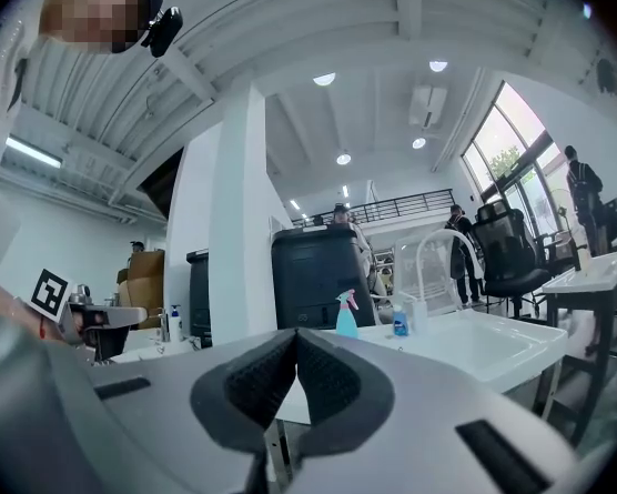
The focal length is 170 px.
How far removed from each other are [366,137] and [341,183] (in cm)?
184.3

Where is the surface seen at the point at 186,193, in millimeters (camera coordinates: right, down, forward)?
(-1146, -512, 1325)

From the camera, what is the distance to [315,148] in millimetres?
5199

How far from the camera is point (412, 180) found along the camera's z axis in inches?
212.94

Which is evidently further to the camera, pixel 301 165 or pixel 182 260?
pixel 301 165

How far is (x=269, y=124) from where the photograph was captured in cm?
415.0

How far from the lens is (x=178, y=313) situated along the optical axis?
61.2 cm

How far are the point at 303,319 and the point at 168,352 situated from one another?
2.062 feet

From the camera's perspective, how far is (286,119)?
4.084m

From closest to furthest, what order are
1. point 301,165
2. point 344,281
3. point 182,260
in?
1. point 344,281
2. point 182,260
3. point 301,165

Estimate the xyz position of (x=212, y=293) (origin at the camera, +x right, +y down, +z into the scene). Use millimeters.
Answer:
(-412, 202, 643)

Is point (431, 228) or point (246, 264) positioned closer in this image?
point (246, 264)

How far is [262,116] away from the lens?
41.87 inches

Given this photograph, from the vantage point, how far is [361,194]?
624.8cm

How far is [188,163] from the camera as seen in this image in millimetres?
1351

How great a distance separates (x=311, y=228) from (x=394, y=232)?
550.4 cm

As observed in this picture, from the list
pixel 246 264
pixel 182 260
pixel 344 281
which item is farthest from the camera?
pixel 182 260

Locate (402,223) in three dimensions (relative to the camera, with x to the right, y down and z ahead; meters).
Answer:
(3.245, -0.803, 5.411)

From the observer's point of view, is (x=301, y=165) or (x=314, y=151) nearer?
(x=314, y=151)

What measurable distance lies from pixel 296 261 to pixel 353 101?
4.952 metres

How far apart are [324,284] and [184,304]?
1.136 m

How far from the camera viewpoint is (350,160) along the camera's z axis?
18.307 ft

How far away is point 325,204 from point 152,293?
6.121 meters
